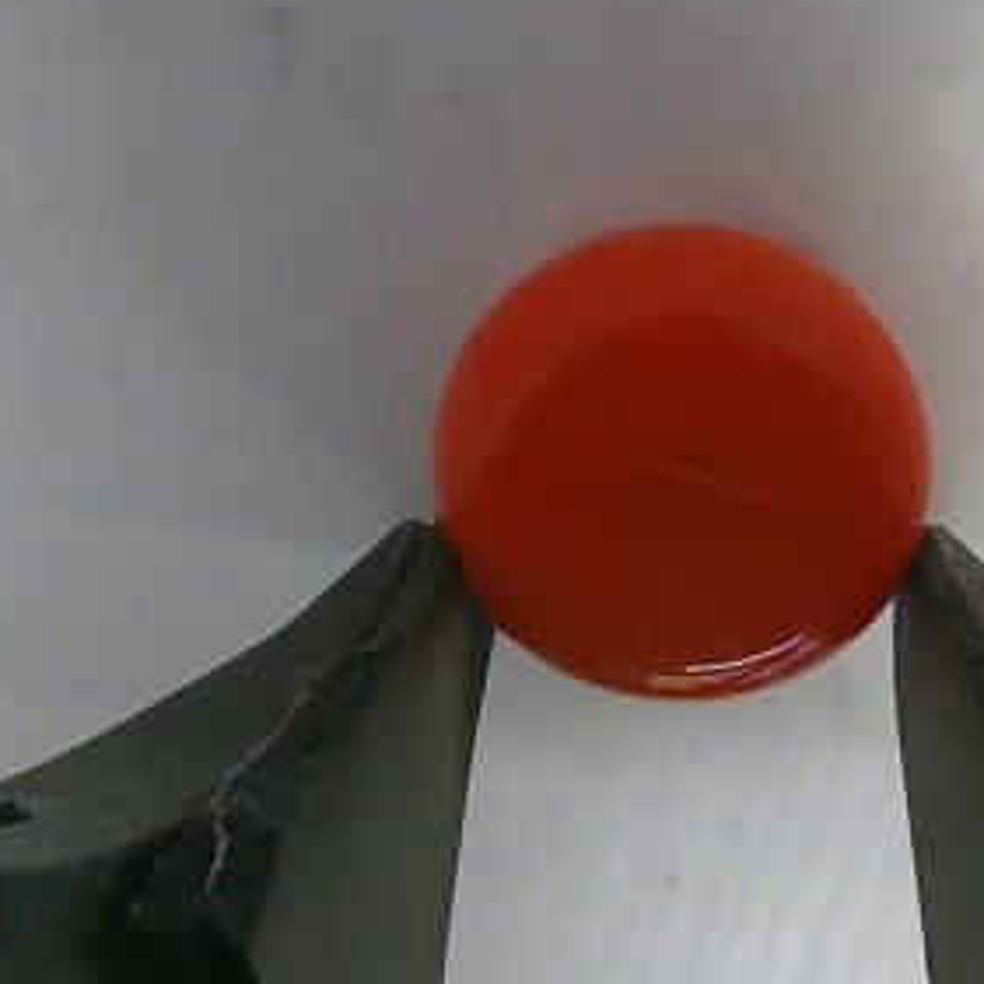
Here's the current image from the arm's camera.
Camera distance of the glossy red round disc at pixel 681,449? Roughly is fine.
12 cm.

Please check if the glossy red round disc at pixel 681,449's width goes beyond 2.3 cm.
Yes.

